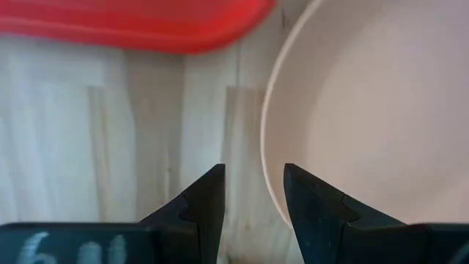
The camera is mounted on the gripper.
claw tip to the plate near column 366, row 110 distance (cm)	14.0
